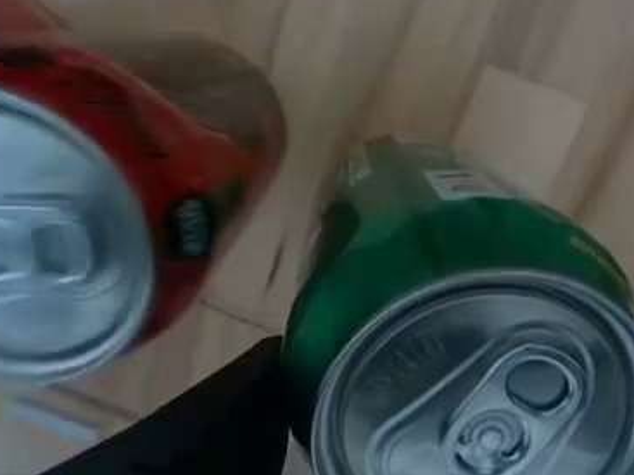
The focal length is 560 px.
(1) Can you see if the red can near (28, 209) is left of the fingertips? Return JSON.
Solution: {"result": true}
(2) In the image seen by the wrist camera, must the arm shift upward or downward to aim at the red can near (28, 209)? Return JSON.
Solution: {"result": "up"}
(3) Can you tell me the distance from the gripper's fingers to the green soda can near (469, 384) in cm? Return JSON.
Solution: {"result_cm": 2.4}
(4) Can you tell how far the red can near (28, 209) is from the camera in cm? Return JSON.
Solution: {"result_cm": 9.3}
